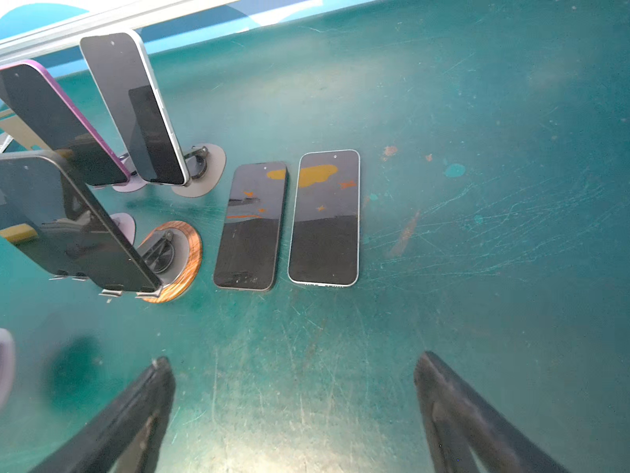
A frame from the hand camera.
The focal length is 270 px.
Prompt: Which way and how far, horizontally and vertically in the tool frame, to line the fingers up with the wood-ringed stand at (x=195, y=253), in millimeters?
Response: Shift 107 millimeters to the left and 88 millimeters down.

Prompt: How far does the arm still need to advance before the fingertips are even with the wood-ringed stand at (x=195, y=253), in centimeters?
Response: 19.9 centimeters.

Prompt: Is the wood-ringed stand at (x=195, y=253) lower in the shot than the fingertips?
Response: No.

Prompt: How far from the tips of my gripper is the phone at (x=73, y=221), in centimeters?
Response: Estimated at 20.9 centimeters.

